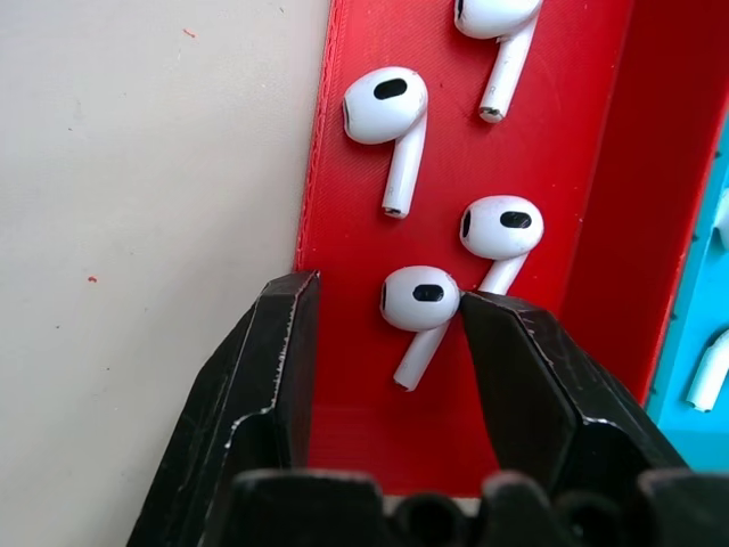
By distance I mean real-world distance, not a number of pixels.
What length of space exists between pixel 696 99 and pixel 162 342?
0.411ft

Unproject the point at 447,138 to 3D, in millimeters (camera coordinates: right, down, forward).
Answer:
(20, -31, 103)

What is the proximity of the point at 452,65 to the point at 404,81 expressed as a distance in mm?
20

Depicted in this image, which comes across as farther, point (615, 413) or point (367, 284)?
point (367, 284)

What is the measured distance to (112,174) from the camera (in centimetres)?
9.8

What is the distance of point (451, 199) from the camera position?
0.11m

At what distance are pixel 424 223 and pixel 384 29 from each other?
4.4 cm

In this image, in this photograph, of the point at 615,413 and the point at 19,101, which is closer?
the point at 615,413

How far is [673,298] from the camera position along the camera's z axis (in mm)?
86

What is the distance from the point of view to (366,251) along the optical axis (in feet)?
0.35

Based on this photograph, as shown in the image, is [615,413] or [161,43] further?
[161,43]

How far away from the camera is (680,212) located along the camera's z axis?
0.287ft

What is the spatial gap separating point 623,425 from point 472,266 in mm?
54

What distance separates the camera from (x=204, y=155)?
0.329ft

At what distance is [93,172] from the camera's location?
0.321 feet

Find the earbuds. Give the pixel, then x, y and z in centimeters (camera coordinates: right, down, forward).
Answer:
(420, 299), at (1.3, 0.6, 9.7)

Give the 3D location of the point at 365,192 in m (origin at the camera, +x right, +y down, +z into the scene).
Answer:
(0.001, -0.018, 0.104)

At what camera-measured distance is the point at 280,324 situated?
0.255 ft
